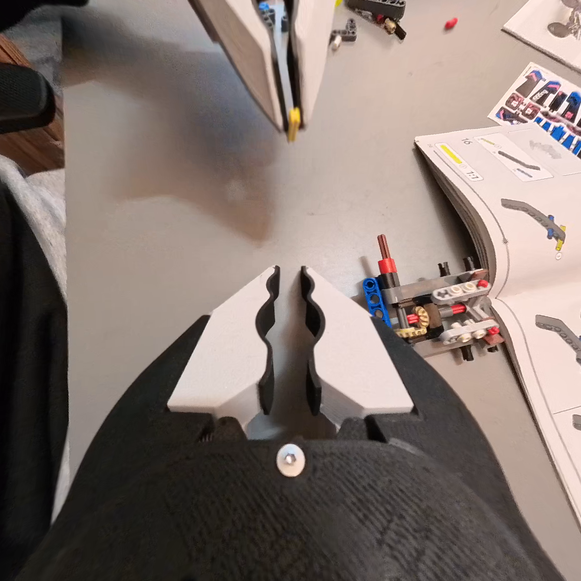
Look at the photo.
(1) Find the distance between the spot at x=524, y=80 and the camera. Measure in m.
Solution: Looks like 0.210m.
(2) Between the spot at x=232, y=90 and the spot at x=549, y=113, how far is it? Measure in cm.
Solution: Straight line: 26.0cm.
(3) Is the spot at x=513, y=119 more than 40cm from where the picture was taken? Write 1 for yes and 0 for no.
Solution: 0
